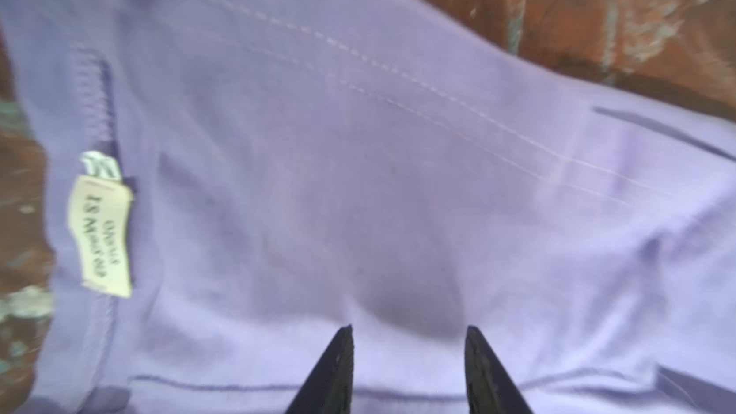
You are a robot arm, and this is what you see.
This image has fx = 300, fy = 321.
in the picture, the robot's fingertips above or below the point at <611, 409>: above
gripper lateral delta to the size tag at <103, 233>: 4 inches left
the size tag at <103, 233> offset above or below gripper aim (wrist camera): 1 inch up
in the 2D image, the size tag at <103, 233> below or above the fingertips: above
